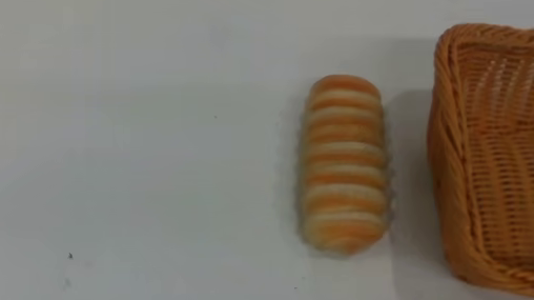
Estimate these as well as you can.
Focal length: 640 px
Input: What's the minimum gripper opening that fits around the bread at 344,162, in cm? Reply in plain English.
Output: The bread at 344,162 is approximately 6.7 centimeters in width.
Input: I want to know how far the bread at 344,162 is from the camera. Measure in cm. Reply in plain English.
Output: The estimated depth of the bread at 344,162 from the camera is 47.2 centimeters.
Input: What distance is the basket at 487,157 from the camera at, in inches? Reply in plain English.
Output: The basket at 487,157 appears at a camera distance of 19.5 inches.
